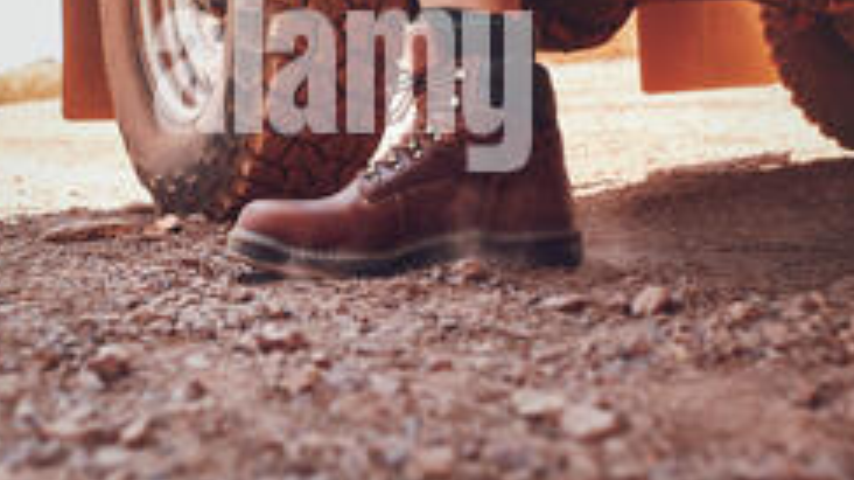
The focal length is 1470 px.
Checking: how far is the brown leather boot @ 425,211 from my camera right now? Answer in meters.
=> 1.31 metres.
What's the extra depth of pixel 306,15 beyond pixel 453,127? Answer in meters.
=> 0.36 metres.
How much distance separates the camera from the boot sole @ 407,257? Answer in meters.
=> 1.32 metres.
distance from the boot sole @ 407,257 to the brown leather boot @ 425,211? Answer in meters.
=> 0.05 metres.
